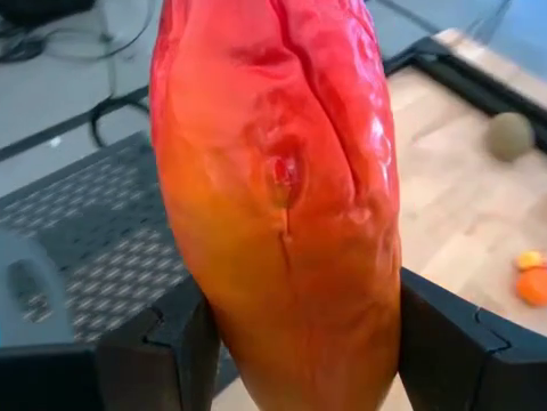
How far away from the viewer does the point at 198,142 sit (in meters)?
0.069

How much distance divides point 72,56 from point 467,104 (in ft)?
6.494

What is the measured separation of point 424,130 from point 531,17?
9.117ft

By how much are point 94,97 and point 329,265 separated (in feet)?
6.451

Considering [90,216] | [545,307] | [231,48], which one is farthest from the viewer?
[545,307]

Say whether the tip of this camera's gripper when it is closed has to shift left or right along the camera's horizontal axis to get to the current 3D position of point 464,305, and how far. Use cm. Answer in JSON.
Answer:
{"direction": "right", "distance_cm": 3.1}

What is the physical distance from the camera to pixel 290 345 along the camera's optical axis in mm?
76

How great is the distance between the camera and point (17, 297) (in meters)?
0.161

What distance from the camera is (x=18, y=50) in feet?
6.150

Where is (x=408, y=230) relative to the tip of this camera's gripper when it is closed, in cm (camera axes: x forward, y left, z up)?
(35.8, -16.2, -1.1)

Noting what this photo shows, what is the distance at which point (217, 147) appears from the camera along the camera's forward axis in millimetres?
68

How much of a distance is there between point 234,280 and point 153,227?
0.719ft

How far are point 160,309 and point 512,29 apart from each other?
10.201 feet

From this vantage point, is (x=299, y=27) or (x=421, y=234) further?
(x=421, y=234)

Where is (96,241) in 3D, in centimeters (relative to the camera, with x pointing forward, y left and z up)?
(26.5, 12.9, -2.6)

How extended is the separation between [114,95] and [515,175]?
1744mm

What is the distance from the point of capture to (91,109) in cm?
171.2

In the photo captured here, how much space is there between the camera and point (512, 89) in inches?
24.88

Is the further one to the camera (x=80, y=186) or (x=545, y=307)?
(x=545, y=307)

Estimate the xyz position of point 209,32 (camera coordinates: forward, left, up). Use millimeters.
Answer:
(68, 12, 32)

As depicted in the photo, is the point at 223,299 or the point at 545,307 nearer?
the point at 223,299

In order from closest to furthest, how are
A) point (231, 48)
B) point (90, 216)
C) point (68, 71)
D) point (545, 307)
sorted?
point (231, 48)
point (90, 216)
point (545, 307)
point (68, 71)

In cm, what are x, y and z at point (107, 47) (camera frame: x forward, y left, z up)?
(197.3, 89.5, 85.1)

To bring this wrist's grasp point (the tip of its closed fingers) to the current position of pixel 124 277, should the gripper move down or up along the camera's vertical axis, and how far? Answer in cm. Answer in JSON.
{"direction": "down", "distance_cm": 3.0}

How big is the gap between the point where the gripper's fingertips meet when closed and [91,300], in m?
0.188

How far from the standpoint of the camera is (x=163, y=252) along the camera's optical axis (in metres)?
0.266

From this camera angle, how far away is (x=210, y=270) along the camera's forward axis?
0.246 ft
